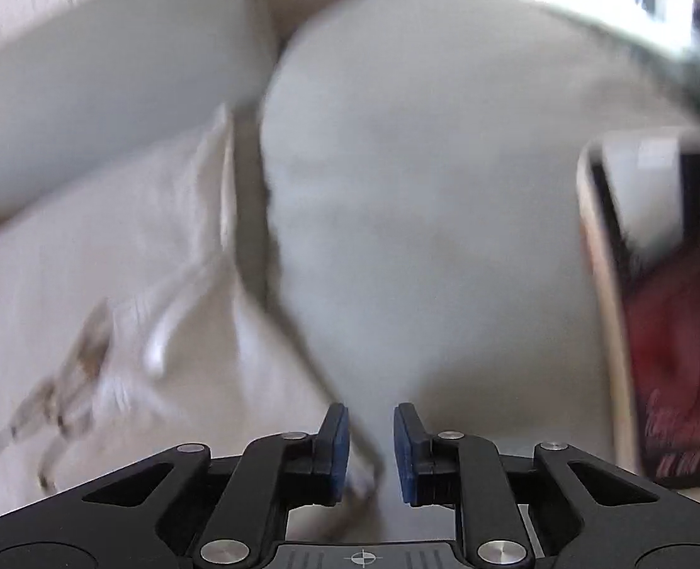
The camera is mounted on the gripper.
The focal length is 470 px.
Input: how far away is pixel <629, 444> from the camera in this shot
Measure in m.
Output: 0.133 m
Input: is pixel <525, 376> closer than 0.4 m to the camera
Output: yes
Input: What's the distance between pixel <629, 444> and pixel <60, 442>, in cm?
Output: 28.0 cm
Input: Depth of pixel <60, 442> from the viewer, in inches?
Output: 8.7 in
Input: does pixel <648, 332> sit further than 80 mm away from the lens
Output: yes
